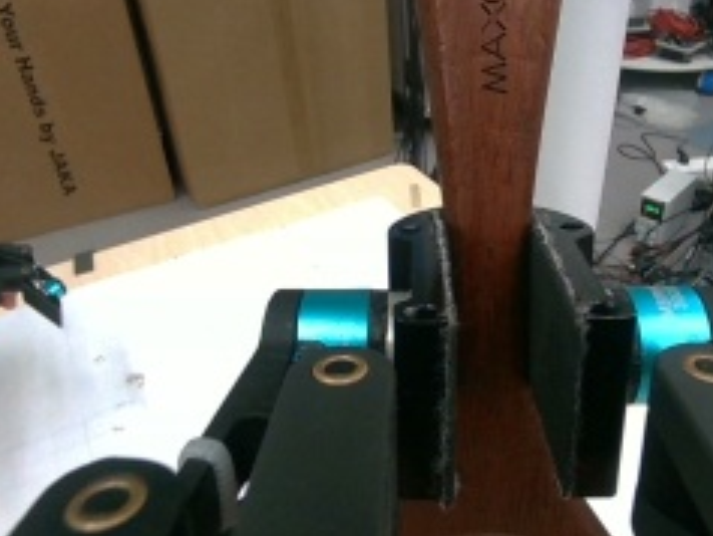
Q: Between the point at (648, 97) and the point at (28, 329), which is at greater depth? Answer in a sentence.
A: Ranking the point at (648, 97) and the point at (28, 329) by depth, the farther comes out as the point at (648, 97).
Q: Between the point at (356, 408) and the point at (684, 52), which is at greater depth? Answer in a sentence.
A: Ranking the point at (356, 408) and the point at (684, 52) by depth, the farther comes out as the point at (684, 52).
Q: Between the point at (503, 411) and the point at (67, 344), which is at greater depth? Answer in a sentence.
A: Ranking the point at (503, 411) and the point at (67, 344) by depth, the farther comes out as the point at (67, 344).
Q: Give me the range from the camera to the point at (518, 405). Answer in a sentence.
A: The point at (518, 405) is at a depth of 10.1 cm.
Q: Find the real distance, not the image one, between the point at (503, 411) and the point at (67, 344). Answer in a sentence.
A: The distance separating the point at (503, 411) and the point at (67, 344) is roughly 63.5 cm.
